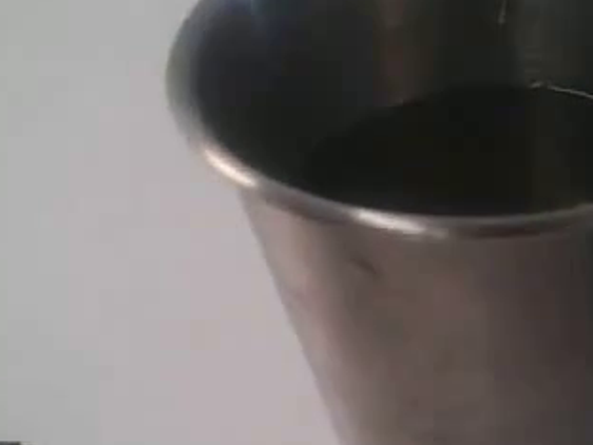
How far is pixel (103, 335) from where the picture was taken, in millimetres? Roughly 277 mm from the viewpoint.
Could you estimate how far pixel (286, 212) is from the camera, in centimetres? Close to 10.6 cm.
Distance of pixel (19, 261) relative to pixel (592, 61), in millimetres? Estimated: 210 mm.
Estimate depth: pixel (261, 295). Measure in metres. I'd say 0.278 m.
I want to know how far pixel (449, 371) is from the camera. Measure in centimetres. 11.7 cm from the camera.
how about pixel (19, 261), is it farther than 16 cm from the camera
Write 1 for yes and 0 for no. 1
